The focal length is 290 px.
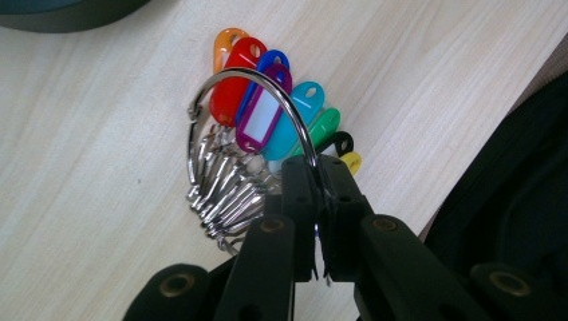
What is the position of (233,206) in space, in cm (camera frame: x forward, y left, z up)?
(15.6, 2.7, -2.5)

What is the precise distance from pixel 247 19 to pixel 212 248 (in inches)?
5.00

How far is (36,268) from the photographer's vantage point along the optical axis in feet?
0.50

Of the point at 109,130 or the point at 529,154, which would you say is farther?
the point at 529,154

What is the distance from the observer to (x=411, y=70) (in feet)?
0.55

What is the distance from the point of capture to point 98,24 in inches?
5.29

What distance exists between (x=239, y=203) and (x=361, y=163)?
75 mm

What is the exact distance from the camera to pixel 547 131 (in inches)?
9.34

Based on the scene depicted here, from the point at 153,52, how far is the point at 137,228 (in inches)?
3.67

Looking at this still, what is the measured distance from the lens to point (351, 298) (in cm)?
19.0

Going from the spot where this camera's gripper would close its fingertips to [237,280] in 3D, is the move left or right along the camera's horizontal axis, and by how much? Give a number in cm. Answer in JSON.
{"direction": "left", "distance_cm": 1.8}

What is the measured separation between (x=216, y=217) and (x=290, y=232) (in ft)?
0.32

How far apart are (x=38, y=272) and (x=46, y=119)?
0.269 feet

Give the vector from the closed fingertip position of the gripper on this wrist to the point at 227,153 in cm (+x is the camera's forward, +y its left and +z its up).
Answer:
(3.9, 3.9, 1.1)

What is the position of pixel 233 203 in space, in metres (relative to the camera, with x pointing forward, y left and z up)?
(0.156, 0.027, -0.023)

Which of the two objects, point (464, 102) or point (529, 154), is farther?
point (529, 154)

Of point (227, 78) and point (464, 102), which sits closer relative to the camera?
point (227, 78)

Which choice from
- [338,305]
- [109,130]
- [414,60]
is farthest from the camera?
[338,305]

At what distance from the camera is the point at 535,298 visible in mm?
50

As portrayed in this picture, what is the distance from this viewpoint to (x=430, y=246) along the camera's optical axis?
0.26 meters

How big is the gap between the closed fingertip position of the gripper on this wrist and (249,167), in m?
0.05

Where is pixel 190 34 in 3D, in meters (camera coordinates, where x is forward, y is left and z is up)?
(0.146, 0.047, 0.064)

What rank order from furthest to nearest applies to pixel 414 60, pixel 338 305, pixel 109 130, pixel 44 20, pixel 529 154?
pixel 529 154
pixel 338 305
pixel 414 60
pixel 109 130
pixel 44 20

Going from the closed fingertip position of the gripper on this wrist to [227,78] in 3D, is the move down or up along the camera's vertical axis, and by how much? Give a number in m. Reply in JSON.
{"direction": "up", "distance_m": 0.045}

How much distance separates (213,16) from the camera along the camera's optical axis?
0.15 m

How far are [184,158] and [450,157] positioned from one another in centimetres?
16.1

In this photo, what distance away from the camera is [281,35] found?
0.15 m
